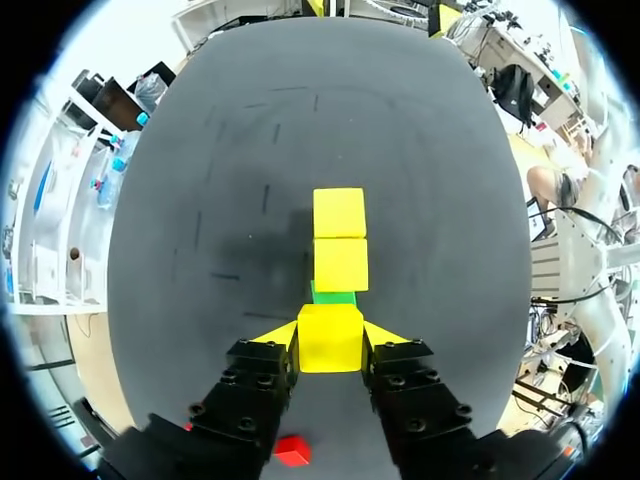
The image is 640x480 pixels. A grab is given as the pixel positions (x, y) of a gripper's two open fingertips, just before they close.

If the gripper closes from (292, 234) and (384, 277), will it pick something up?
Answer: Yes

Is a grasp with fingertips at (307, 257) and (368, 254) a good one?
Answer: Yes

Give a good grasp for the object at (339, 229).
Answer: [[301, 245], [374, 244]]

